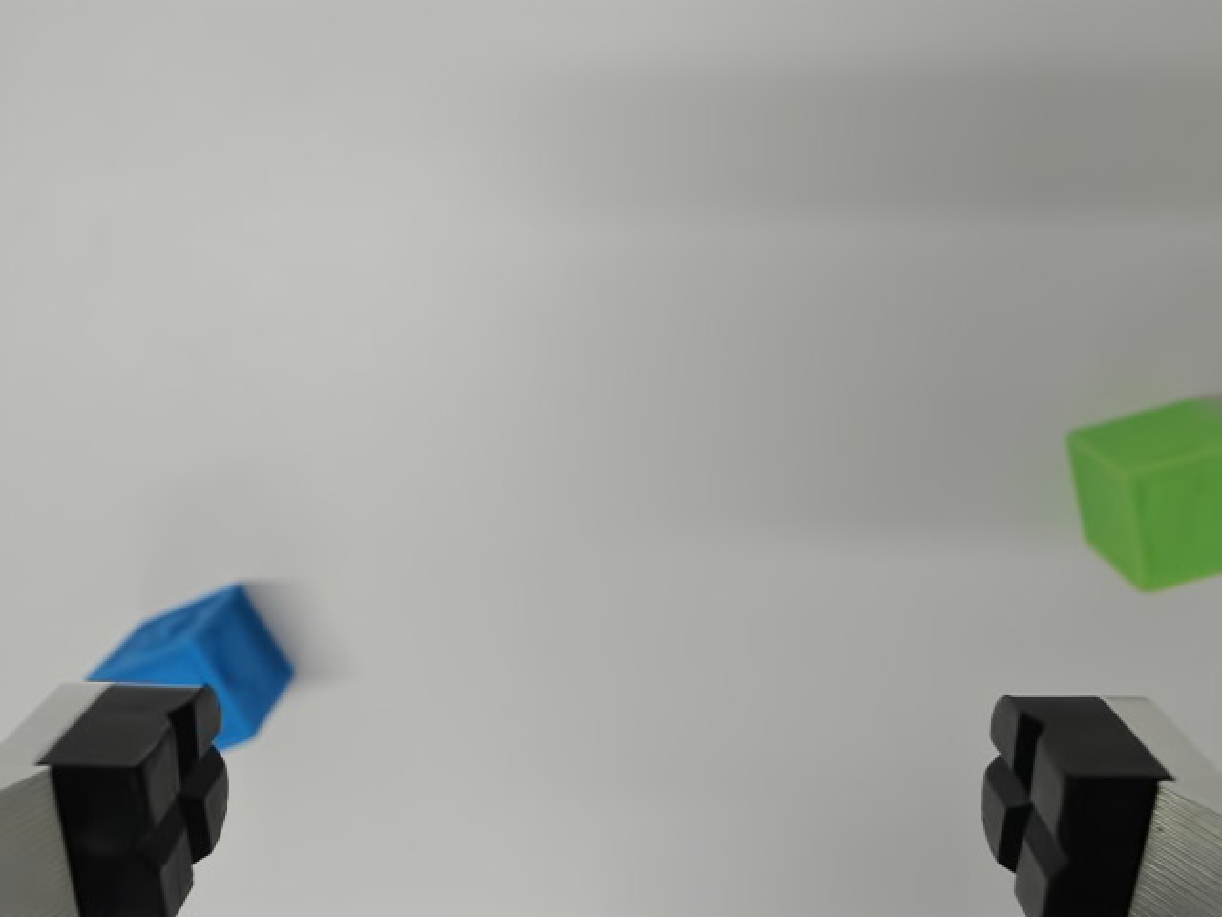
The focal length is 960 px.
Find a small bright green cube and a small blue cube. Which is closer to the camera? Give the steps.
Small bright green cube: at (1148, 469), depth ≈ 37.1 cm
Small blue cube: at (214, 640), depth ≈ 41.0 cm
Compare the depths: 37.1 < 41.0
Closer: small bright green cube
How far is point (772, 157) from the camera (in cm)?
38.7
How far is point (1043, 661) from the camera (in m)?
0.453
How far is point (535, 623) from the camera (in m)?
0.452
